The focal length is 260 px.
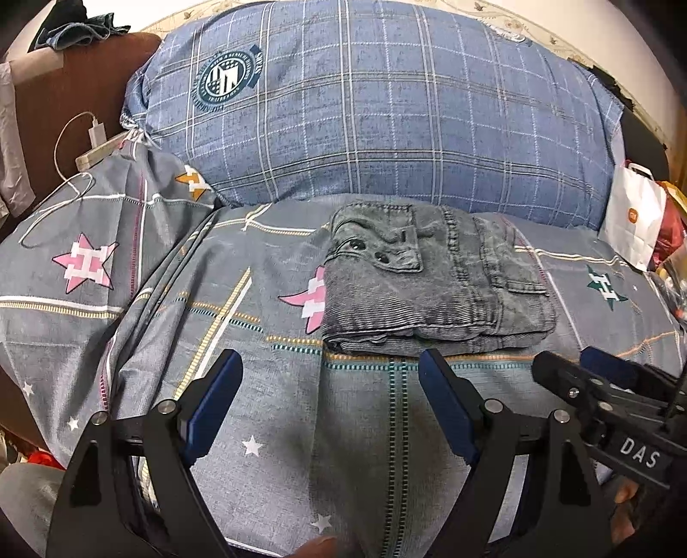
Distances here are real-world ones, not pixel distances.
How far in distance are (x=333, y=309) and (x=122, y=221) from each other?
1.120 ft

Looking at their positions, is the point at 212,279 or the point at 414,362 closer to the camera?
the point at 414,362

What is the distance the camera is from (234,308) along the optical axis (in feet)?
0.86

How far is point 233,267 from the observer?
1.028 ft

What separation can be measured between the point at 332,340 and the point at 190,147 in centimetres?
48.5

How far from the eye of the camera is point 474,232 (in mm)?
261

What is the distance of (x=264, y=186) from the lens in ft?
1.57

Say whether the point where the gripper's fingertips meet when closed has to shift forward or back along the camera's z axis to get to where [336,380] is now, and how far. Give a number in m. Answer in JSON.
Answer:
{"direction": "forward", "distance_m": 0.076}

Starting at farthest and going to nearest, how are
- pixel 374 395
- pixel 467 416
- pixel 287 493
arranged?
pixel 374 395, pixel 287 493, pixel 467 416

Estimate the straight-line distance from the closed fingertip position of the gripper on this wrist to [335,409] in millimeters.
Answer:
87

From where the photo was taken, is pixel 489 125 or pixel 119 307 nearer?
pixel 119 307

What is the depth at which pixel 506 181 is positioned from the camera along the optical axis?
405mm

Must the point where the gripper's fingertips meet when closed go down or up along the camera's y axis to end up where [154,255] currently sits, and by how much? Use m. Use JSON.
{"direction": "up", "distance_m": 0.073}

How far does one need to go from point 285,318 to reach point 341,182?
31.6cm

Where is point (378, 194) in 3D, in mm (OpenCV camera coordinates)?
(85, -162, 475)

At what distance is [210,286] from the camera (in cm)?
29.0

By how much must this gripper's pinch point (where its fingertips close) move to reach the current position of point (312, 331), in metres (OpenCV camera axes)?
(-0.018, 0.010, 0.103)

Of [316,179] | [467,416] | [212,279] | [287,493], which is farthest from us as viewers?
[316,179]

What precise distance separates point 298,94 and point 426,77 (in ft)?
0.74

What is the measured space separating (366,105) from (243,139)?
233mm

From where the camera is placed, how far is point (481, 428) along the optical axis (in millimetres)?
67

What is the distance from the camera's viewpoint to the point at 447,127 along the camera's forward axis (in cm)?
37.8

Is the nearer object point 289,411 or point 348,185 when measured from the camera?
point 289,411

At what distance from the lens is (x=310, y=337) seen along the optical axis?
0.752ft

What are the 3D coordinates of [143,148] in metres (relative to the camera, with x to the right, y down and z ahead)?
(-0.370, -0.258, 0.370)

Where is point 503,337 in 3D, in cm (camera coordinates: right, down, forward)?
(15.1, 5.0, 19.7)

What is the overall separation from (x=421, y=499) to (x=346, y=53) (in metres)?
0.57
